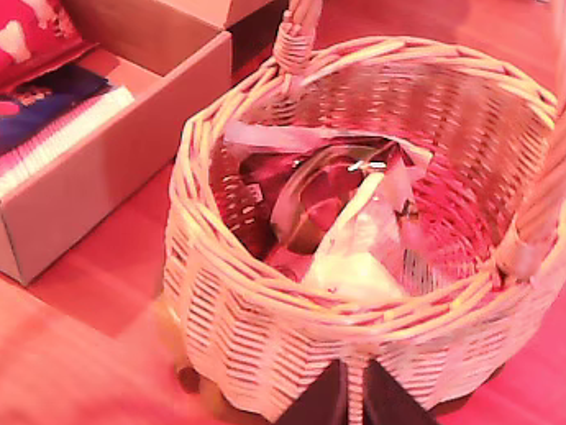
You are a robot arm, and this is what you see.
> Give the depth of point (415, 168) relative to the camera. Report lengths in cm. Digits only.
40.5
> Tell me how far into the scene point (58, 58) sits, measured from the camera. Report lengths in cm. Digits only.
56.0
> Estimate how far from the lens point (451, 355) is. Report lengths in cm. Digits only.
32.0
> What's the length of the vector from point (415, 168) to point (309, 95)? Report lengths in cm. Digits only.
7.1
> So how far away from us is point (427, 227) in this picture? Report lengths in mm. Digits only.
470
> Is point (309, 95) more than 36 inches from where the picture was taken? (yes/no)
no
